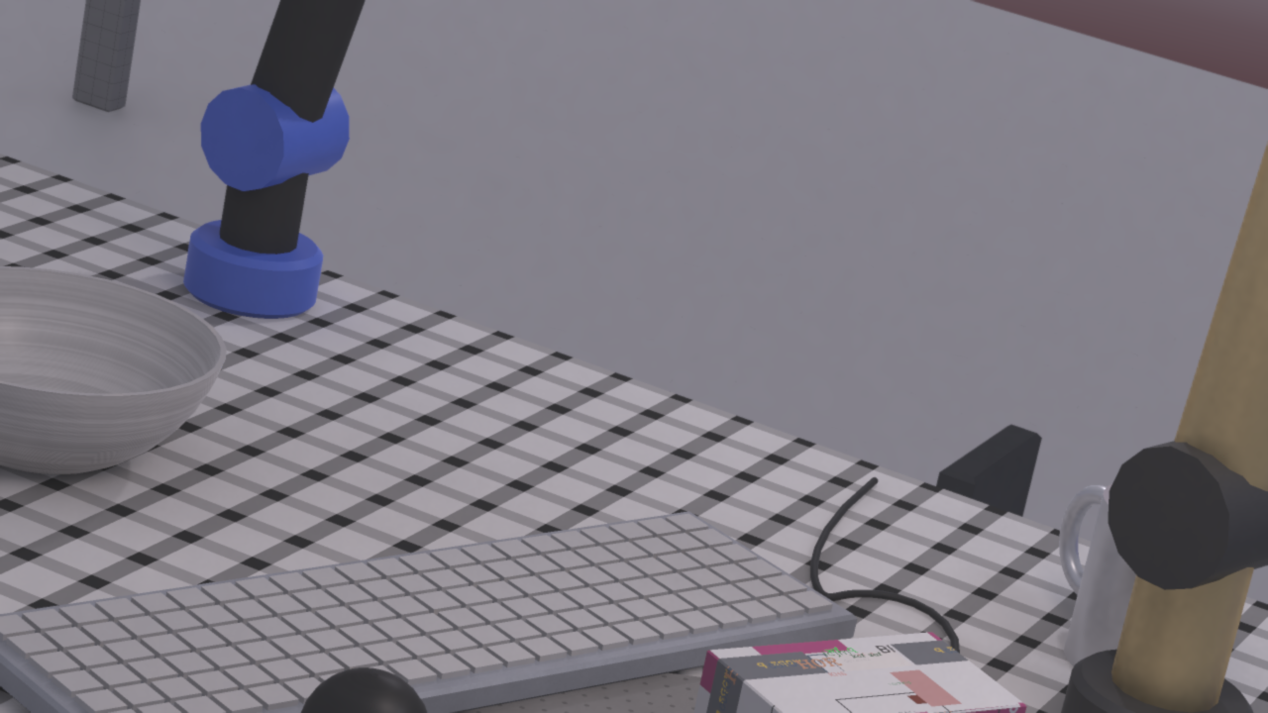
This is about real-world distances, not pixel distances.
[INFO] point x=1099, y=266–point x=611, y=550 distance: 3.2 metres.
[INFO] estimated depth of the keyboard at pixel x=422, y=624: 1.7 metres.
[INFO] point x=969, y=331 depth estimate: 4.6 metres.
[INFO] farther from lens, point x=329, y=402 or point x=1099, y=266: Point x=1099, y=266.
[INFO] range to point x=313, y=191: 4.6 metres.
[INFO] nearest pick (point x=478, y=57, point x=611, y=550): Point x=611, y=550.
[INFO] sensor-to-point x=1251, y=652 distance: 1.9 metres.
